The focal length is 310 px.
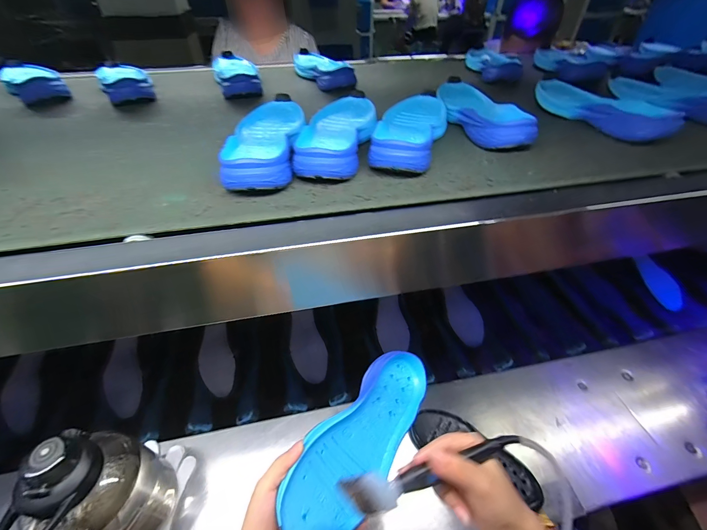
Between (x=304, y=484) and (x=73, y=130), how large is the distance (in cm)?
64.6

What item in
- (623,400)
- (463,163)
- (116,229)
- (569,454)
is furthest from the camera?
(623,400)

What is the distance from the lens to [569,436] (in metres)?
0.562

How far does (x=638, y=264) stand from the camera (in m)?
0.884

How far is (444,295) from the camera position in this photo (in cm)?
77.0

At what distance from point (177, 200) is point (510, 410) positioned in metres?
0.646

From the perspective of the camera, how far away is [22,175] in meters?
0.409

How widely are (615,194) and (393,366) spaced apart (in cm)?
34.4

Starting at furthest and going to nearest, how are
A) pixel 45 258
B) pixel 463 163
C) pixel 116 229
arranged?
1. pixel 463 163
2. pixel 116 229
3. pixel 45 258

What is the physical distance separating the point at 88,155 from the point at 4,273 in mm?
254

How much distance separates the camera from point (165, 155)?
44.1cm

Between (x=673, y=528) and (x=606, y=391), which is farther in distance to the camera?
(x=673, y=528)

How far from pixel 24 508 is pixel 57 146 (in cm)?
46.9

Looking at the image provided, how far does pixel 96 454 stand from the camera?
36.4 centimetres

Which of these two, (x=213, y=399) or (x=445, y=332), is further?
(x=445, y=332)

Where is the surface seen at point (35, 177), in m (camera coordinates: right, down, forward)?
(-0.410, -0.113, 0.402)

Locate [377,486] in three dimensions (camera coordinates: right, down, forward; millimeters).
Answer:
(21, 196, 275)

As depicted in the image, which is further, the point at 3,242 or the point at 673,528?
the point at 673,528

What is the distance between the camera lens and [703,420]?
1.973ft

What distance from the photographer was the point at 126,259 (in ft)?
0.948

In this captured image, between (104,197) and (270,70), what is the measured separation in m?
0.587

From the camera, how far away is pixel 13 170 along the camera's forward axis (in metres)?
0.418

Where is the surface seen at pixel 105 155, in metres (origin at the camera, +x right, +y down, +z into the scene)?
(-0.358, -0.158, 0.450)
